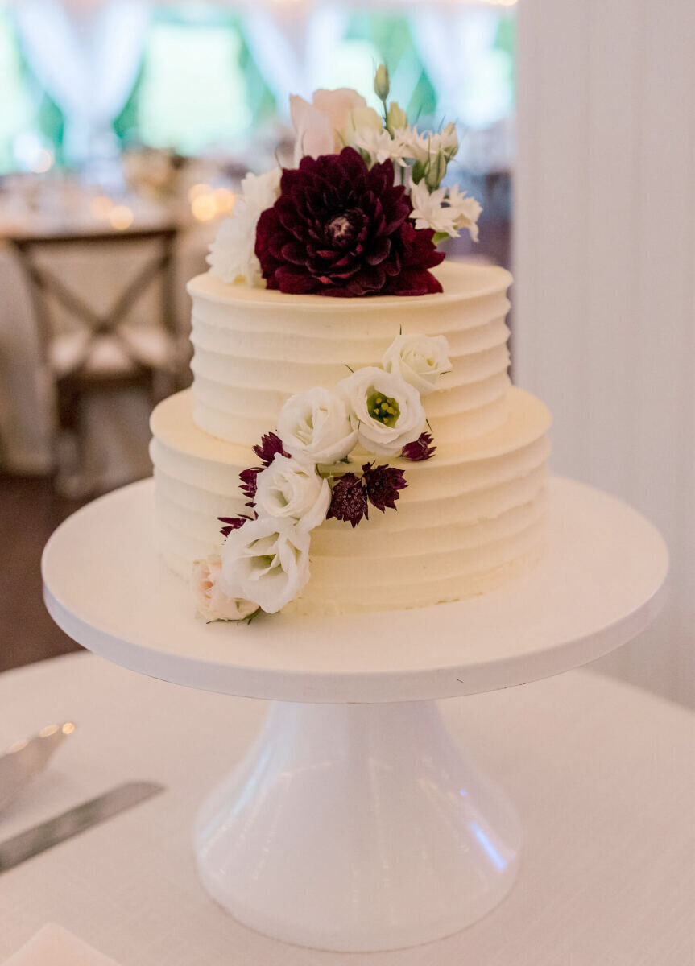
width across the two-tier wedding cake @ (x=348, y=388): 8 in
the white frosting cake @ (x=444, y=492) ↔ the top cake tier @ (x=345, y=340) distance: 4 in
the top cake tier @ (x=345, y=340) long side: 6 in
